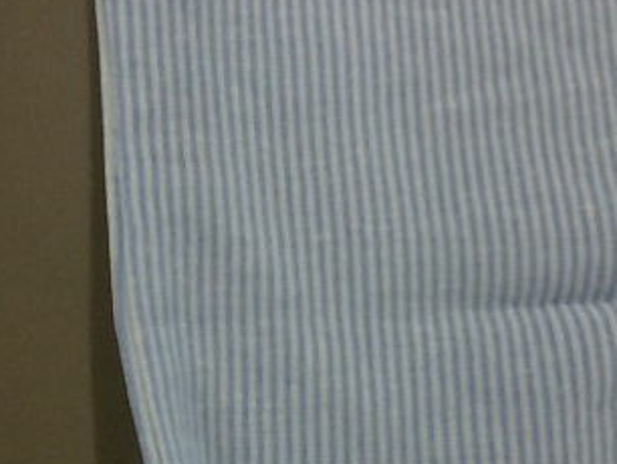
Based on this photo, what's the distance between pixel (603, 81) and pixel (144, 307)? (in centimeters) 9.7
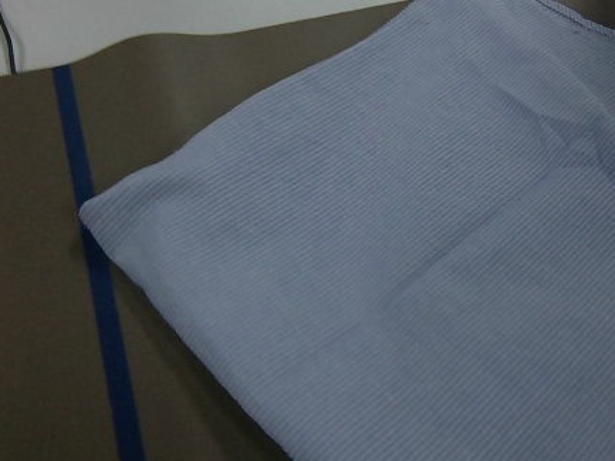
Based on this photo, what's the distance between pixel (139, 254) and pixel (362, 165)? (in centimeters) 12.6
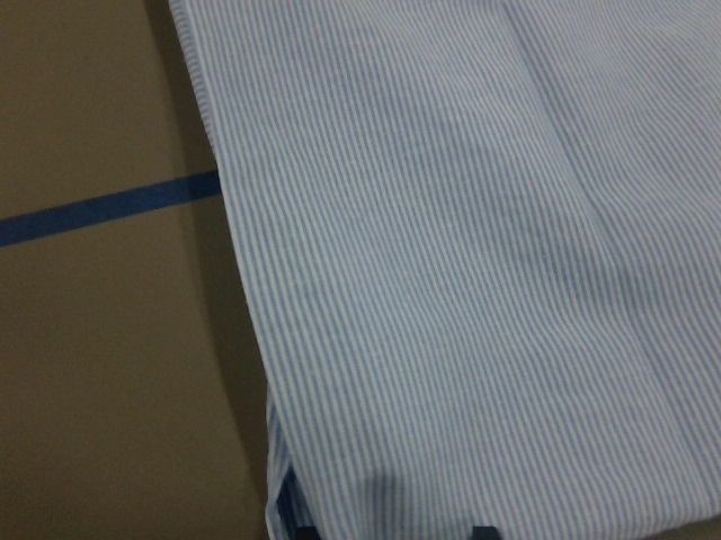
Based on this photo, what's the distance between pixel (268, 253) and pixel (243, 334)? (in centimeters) 2.9
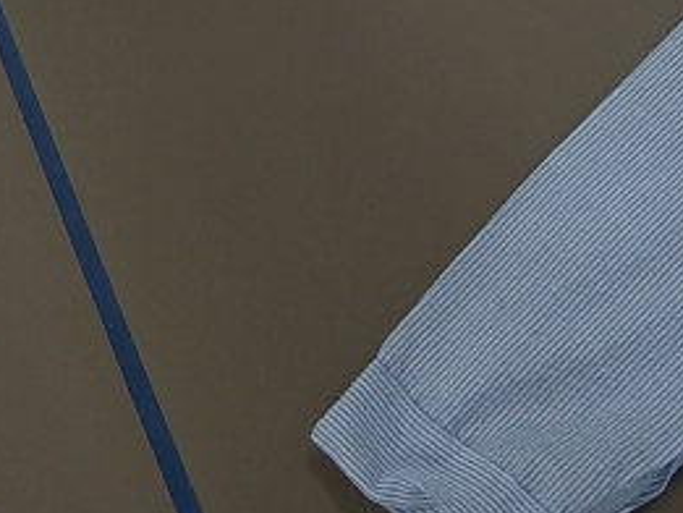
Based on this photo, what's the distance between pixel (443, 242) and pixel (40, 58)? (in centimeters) 23.1
